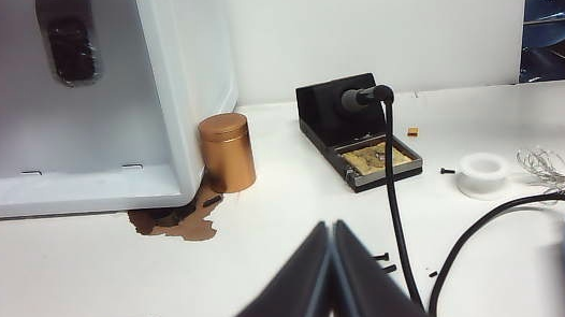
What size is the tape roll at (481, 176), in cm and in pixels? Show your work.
Real size ≈ 4.4 cm
Opposite edges: (477, 198), (486, 153)
Size in the image = √((486 - 477)² + (198 - 153)²) = 46 px
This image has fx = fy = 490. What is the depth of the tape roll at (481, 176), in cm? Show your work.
Depth = focal length · real size / size in the image = 490 · 4.4 / 46 = 46.9 cm
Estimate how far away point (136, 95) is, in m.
0.438
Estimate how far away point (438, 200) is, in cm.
43.4
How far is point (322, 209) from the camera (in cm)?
43.3
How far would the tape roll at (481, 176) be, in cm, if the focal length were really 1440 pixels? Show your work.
Depth = focal length · real size / size in the image = 1440 · 4.4 / 46 = 137.7 cm
